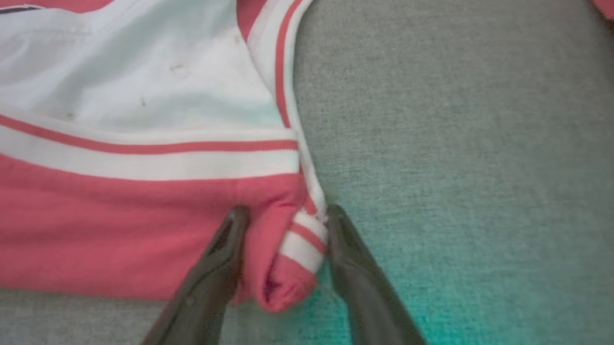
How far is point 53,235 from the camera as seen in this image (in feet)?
0.305

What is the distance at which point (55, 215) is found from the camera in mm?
94

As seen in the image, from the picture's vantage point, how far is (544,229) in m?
0.097

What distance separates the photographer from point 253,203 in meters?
0.098

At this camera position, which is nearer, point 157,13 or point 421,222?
point 421,222

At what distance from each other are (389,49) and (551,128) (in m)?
0.068

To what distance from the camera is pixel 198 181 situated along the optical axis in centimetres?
9.8

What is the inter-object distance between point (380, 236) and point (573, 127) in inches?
3.35

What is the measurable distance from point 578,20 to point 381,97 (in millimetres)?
103

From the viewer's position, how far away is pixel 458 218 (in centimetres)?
9.8

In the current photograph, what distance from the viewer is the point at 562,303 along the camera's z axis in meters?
0.089

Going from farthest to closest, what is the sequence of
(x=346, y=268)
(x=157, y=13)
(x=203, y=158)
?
(x=157, y=13) → (x=203, y=158) → (x=346, y=268)

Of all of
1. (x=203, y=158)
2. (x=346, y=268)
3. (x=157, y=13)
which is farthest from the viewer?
(x=157, y=13)

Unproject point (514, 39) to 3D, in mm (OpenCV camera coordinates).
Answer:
(88, -57, 132)

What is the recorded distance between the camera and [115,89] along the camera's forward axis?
11.1 cm

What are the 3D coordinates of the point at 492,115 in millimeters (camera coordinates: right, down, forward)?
(69, -21, 115)

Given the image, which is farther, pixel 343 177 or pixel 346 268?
pixel 343 177

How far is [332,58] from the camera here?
12.8 cm

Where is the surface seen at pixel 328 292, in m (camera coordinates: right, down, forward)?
(0.007, 0.038, 0.090)

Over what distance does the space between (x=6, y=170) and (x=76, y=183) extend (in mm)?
31

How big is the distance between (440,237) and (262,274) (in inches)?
2.30

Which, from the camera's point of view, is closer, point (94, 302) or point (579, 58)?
point (94, 302)

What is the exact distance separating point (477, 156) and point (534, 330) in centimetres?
5.7
